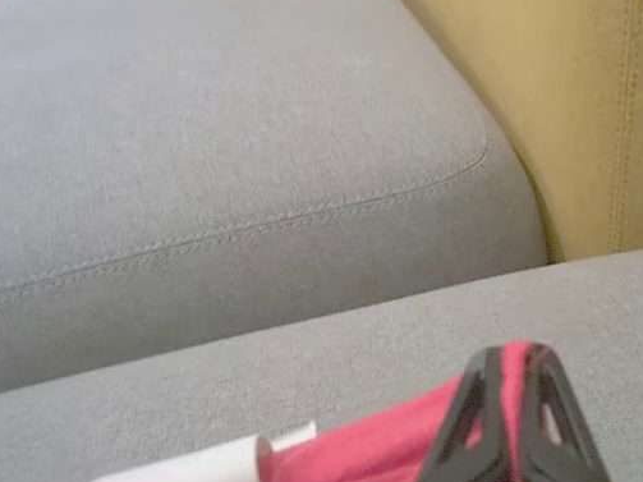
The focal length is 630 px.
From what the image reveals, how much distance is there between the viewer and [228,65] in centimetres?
59.8

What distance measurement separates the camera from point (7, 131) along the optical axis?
573 mm

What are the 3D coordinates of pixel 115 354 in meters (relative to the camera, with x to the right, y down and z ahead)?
(-0.130, 0.076, 0.456)

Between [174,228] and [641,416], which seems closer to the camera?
[641,416]

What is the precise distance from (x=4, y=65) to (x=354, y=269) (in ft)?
1.418

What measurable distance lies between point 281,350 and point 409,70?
347 mm

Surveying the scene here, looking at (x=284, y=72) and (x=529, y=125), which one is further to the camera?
(x=284, y=72)

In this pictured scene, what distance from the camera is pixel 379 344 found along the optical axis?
0.942ft

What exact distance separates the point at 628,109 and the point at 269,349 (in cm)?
25.4

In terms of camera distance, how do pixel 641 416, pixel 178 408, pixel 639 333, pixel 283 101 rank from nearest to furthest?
pixel 641 416, pixel 639 333, pixel 178 408, pixel 283 101

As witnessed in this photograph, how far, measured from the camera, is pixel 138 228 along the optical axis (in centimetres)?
46.1

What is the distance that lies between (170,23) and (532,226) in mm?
431

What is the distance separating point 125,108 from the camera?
0.563 metres

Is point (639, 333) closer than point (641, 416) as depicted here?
No

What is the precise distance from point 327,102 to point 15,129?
23.7cm

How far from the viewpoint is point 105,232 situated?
463mm

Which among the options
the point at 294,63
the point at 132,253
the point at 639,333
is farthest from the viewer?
the point at 294,63

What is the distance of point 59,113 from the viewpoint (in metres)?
0.577

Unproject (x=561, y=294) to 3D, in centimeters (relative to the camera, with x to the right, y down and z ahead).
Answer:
(11.3, 2.4, 28.6)

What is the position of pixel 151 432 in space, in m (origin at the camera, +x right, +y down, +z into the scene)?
(-0.065, 0.076, 0.267)

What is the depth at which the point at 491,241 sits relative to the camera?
0.468 metres

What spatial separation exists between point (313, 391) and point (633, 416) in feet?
0.424

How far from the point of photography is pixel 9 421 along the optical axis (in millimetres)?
300
